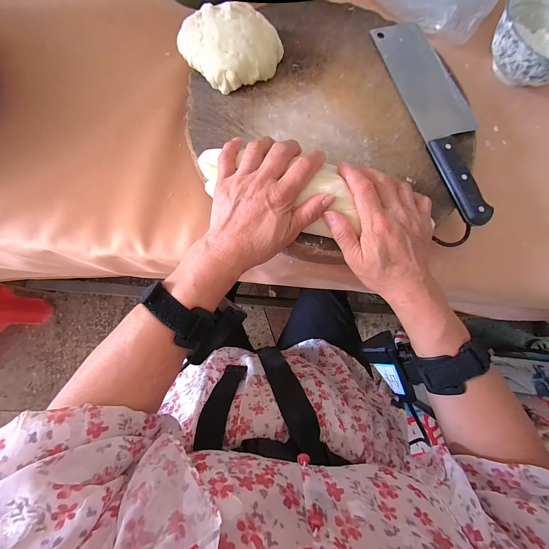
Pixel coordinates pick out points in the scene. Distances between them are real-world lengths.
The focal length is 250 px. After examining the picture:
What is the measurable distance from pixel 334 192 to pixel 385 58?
0.240 metres

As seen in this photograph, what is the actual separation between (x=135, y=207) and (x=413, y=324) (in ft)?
1.074

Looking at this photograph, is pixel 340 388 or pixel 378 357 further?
pixel 340 388

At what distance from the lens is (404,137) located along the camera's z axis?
310 mm

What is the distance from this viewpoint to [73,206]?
0.293 m

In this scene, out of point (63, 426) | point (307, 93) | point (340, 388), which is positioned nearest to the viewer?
point (63, 426)

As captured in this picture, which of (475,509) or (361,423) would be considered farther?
(361,423)

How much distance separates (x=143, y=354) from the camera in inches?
7.75

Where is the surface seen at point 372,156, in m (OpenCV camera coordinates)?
(0.118, -0.142, 0.302)

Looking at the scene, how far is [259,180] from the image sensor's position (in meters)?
0.228

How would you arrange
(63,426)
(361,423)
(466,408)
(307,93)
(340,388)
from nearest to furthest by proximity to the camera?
(63,426), (466,408), (361,423), (307,93), (340,388)

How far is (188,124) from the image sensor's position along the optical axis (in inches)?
11.27

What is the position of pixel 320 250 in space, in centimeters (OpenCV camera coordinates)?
(5.0, -2.6, 27.2)

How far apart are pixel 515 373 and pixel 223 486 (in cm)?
100.4

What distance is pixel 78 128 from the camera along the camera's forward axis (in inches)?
12.08

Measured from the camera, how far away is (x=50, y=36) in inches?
13.35

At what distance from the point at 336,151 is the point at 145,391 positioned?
0.312 m

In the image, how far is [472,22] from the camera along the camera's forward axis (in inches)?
14.95

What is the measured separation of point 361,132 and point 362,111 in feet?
0.103

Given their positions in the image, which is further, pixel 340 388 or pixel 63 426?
pixel 340 388

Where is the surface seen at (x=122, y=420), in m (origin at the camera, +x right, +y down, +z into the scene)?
(-0.110, 0.105, 0.182)

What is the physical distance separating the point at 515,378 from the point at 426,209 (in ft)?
2.882

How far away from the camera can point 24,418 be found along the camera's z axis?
6.37 inches
